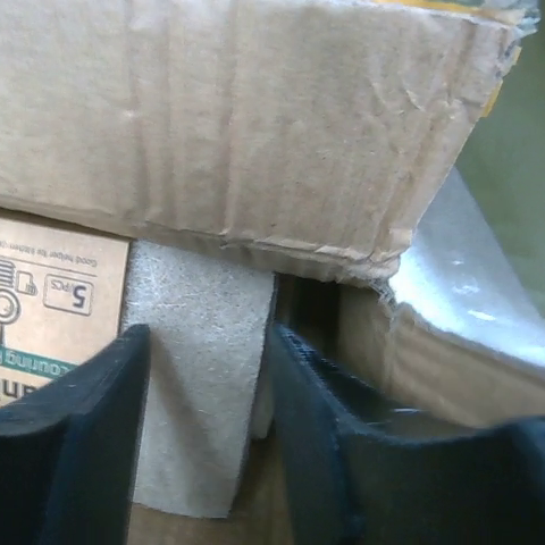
my fingertips and the taped brown cardboard box located at [285, 136]: how far apart (centimeters)?
The fingertips are 7.7 cm from the taped brown cardboard box located at [285, 136].
